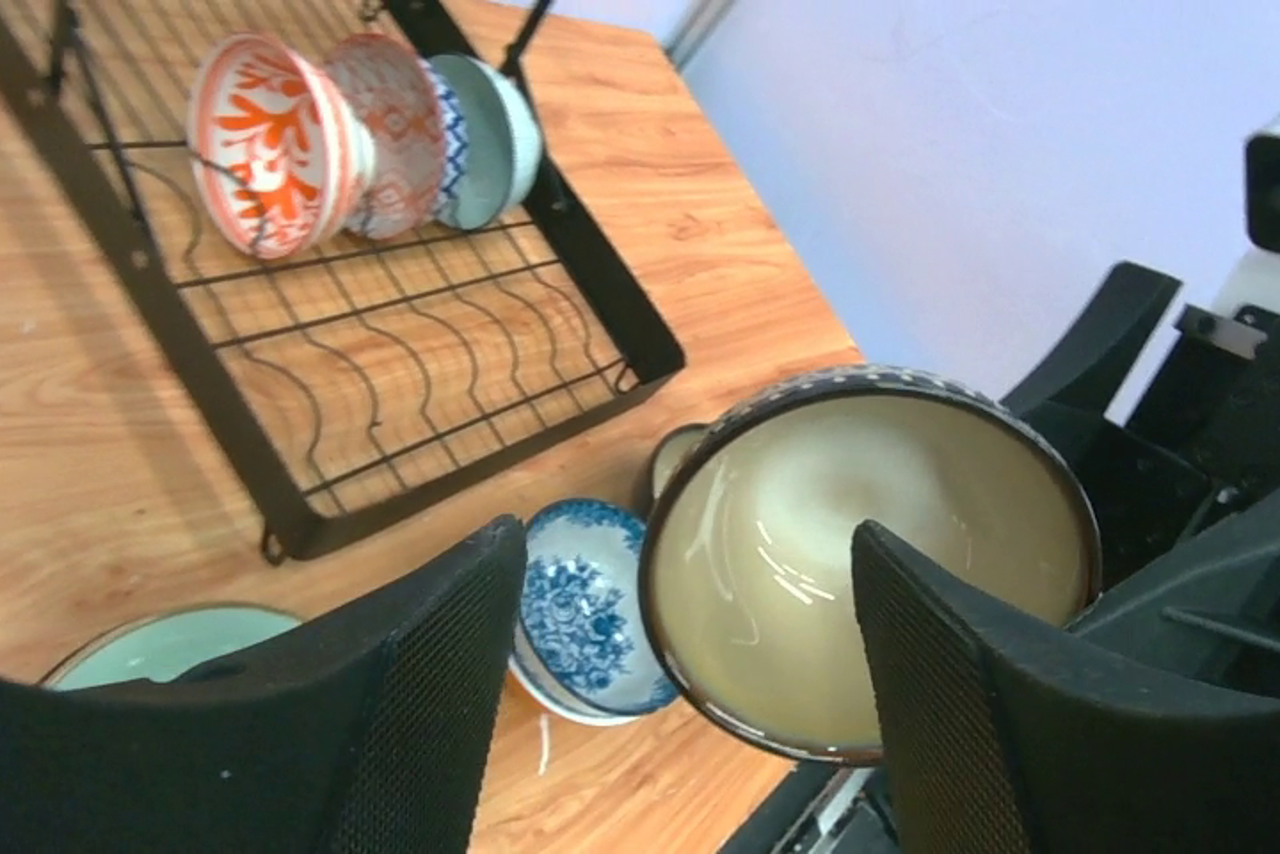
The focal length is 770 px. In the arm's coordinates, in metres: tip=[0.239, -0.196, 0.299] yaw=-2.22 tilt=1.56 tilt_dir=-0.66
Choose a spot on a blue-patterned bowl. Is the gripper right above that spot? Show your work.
Blue-patterned bowl: pixel (578, 605)
Spot straight below the gripper: (309, 811)
Gap right in the image ≈ 0.106 m
Gap up in the image ≈ 0.120 m
Image right, in the arm's axes = (cos(yaw), sin(yaw)) = (cos(-2.22), sin(-2.22)) = (-0.605, -0.797)
Image up, in the arm's axes = (-sin(yaw), cos(yaw)) = (0.797, -0.605)
Move = gap right × image right + gap up × image up = 0.106 × (-0.605, -0.797) + 0.120 × (0.797, -0.605) = (0.032, -0.157) m
Goal = tip + move = (0.239, -0.196) + (0.032, -0.157) = (0.271, -0.353) m
Distance to move = √(0.032² + (-0.157)²) = 0.160 m
Lined up (within 0.02 m)? 0.160 ≥ 0.02, so no
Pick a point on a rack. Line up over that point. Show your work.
Rack: pixel (390, 363)
Spot straight below the gripper: (309, 811)
Gap right in the image ≈ -0.032 m (measured parallel to the ground, though from here the point appears right of the landing spot)
Gap up in the image ≈ 0.247 m
Image right, in the arm's axes = (cos(yaw), sin(yaw)) = (cos(-2.22), sin(-2.22)) = (-0.605, -0.797)
Image up, in the arm's axes = (-sin(yaw), cos(yaw)) = (0.797, -0.605)
Move = gap right × image right + gap up × image up = -0.032 × (-0.605, -0.797) + 0.247 × (0.797, -0.605) = (0.216, -0.124) m
Goal = tip + move = (0.239, -0.196) + (0.216, -0.124) = (0.455, -0.320) m
Distance to move = √(0.216² + (-0.124)²) = 0.249 m
Already lined up (within 0.02 m)? 0.249 ≥ 0.02, so no
